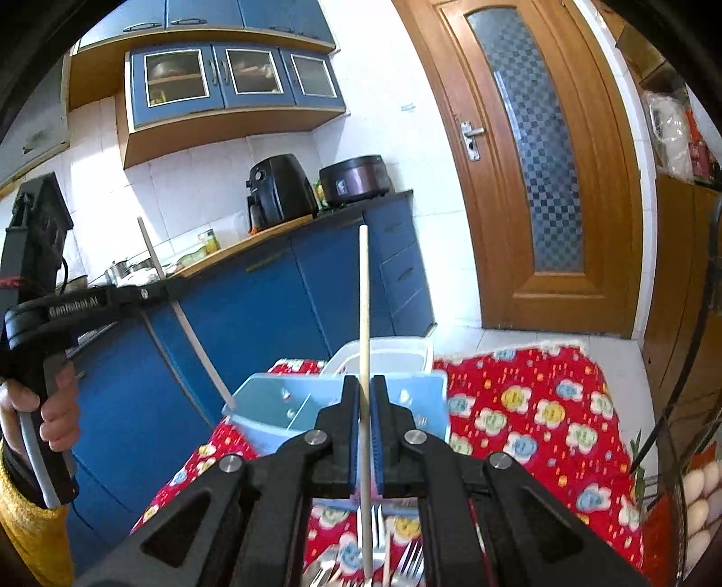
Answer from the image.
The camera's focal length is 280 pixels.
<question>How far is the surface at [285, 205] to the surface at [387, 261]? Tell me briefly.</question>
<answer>~496 mm</answer>
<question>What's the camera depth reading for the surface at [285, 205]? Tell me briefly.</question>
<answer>Depth: 943 mm.</answer>
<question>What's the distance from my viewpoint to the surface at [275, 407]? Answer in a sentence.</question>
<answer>It's about 267 mm away.</answer>
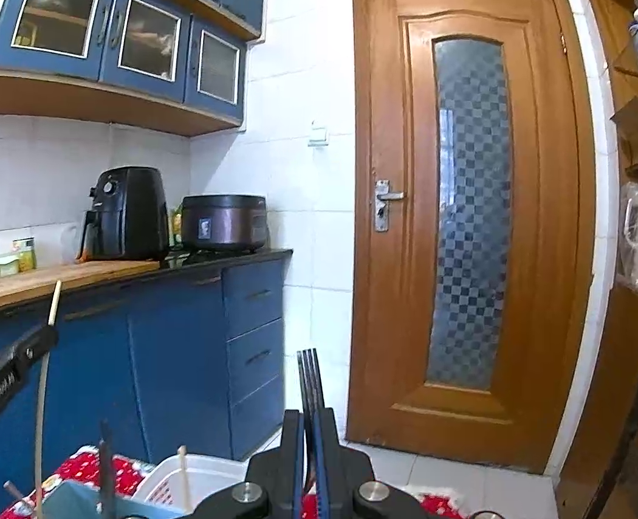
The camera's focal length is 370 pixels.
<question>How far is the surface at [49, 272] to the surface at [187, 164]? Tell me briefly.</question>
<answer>~972 mm</answer>
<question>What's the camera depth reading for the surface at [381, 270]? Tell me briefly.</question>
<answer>Depth: 1310 mm.</answer>
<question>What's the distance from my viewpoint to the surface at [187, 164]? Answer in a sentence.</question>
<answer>It's about 1616 mm away.</answer>
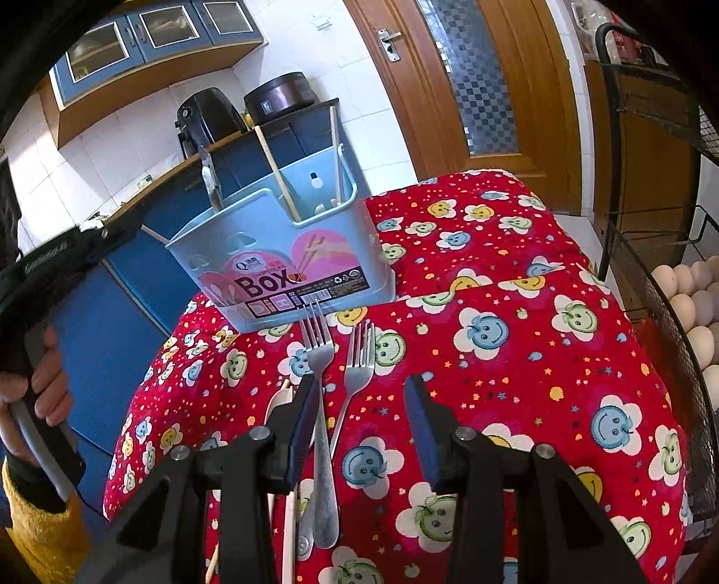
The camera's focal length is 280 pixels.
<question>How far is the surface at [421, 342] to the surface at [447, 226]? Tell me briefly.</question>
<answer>~179 mm</answer>
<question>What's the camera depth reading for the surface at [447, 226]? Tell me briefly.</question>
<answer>Depth: 306 mm.</answer>
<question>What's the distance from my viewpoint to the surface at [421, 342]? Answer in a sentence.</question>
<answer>It's about 191 mm away.</answer>
